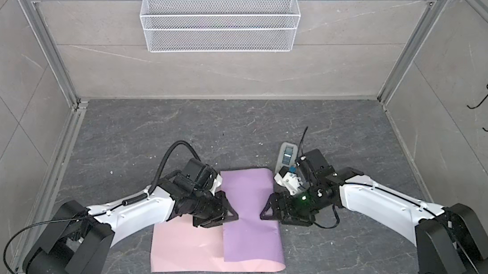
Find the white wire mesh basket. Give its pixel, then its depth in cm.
(168, 27), 95.2 cm
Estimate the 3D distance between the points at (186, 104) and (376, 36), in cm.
68.7
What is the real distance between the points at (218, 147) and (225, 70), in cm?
28.4
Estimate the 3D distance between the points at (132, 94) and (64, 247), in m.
0.831
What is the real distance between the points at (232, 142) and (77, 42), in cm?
61.2
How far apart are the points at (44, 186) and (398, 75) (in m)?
1.264
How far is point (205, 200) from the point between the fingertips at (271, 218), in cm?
21.2
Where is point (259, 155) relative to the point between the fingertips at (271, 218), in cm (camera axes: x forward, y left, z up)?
20.2, 0.4, 15.1
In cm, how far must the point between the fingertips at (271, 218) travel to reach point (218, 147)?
31.8
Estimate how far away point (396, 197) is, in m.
0.551
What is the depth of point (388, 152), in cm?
108.4
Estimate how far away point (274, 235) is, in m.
0.829
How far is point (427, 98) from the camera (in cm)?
104.1
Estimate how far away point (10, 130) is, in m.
0.901
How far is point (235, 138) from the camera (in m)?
1.113
